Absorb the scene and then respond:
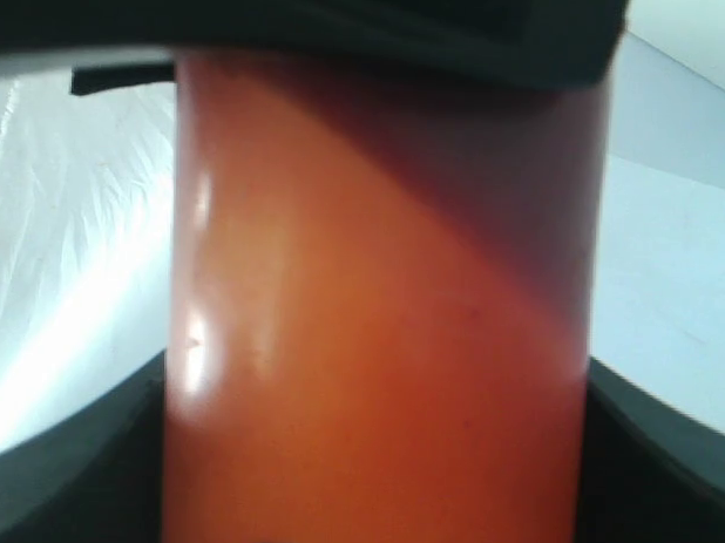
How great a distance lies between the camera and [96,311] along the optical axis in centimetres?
35.1

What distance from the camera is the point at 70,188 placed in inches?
14.42

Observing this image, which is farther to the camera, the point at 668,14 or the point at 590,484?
the point at 668,14

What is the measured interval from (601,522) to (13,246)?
0.376 metres

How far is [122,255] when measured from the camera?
1.161 feet

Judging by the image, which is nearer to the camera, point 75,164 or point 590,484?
point 590,484

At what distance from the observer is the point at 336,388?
0.250 feet

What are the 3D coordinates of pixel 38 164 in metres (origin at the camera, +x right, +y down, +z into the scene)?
(-0.208, -0.069, 0.369)

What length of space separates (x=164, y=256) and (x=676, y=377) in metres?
0.299

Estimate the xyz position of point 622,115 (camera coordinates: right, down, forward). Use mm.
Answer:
(163, -98, 362)

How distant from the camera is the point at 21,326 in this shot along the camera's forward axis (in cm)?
35.4

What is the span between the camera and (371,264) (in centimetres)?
7.4

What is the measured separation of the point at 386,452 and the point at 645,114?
356 mm

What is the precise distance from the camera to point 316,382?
0.251 feet

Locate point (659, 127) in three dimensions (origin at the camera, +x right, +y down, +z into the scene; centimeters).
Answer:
(18.5, -9.0, 35.9)

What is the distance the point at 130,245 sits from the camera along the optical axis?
0.354 m

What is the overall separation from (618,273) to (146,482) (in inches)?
11.78

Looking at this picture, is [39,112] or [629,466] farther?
[39,112]

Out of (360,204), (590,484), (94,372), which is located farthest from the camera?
(94,372)

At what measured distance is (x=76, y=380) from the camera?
1.132ft

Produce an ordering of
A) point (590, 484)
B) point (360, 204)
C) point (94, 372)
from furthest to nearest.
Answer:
1. point (94, 372)
2. point (590, 484)
3. point (360, 204)

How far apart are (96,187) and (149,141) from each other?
0.143 ft

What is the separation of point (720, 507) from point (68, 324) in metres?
0.356
